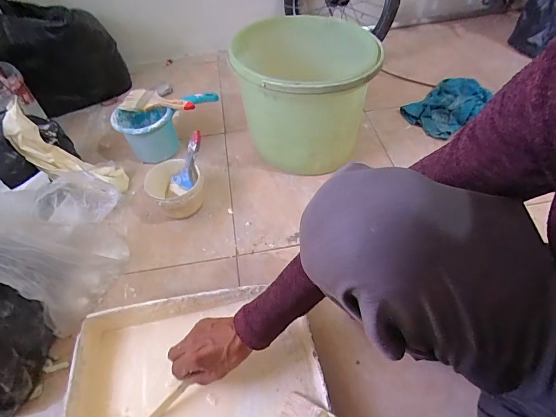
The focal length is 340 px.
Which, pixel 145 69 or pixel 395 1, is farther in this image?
pixel 145 69

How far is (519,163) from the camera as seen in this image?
0.264 meters

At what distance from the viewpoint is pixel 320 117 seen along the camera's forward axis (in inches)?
25.83

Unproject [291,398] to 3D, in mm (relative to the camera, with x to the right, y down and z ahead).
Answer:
(20, 274, 484)

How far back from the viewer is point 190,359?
17.38 inches

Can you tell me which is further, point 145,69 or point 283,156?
point 145,69

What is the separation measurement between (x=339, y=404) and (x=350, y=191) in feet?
1.348

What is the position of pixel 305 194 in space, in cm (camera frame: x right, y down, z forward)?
(6.3, -3.2, 78.0)

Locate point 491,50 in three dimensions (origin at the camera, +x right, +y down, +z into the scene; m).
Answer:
(0.709, -0.525, 1.116)

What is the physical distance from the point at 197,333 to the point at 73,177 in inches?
12.94

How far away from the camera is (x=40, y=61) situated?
38.28 inches

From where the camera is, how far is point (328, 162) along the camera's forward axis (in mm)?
793

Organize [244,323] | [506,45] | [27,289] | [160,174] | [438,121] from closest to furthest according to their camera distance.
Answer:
[244,323] < [27,289] < [160,174] < [438,121] < [506,45]

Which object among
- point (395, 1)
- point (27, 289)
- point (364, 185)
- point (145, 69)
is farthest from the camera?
point (145, 69)

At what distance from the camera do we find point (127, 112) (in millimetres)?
856

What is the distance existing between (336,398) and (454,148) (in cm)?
40.3

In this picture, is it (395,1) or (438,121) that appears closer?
(438,121)

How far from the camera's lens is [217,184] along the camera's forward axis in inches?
31.81

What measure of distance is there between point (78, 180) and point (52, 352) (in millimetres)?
307

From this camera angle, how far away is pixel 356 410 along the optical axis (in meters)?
0.500

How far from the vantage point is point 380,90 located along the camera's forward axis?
0.976 m

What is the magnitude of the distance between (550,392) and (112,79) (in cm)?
125.3

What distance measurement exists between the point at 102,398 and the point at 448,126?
92.5 centimetres
